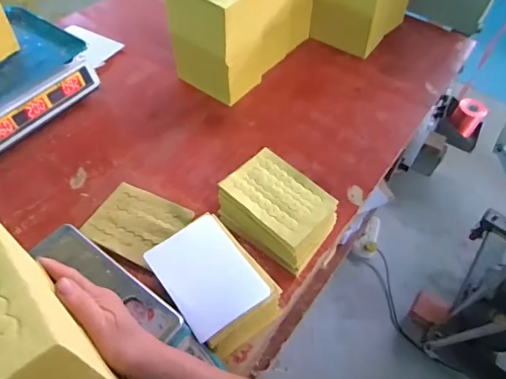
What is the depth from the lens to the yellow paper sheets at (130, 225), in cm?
66.5
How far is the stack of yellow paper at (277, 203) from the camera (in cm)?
65.4
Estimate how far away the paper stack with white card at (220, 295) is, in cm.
55.9
